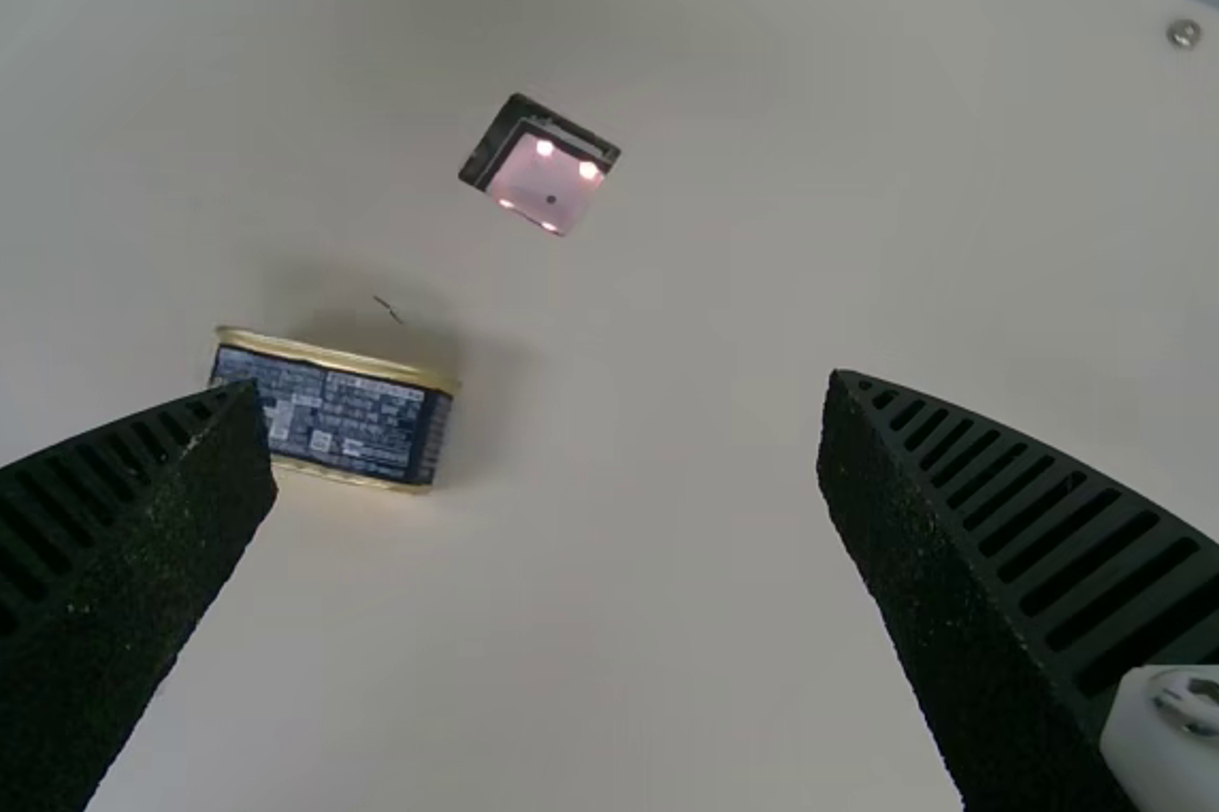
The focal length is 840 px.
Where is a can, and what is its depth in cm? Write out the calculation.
Pixel: (361, 420)
Opposite edges: (313, 473), (339, 352)
Span in the image = sqrt((339 - 313)^2 + (473 - 352)^2) = 124 px
Real span: about 4.8 cm
Distance from the camera = focal length * real span / span in the image = 840 * 4.8 / 124 = 32.5 cm
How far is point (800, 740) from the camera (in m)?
0.340
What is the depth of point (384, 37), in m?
0.412
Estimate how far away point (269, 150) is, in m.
0.407
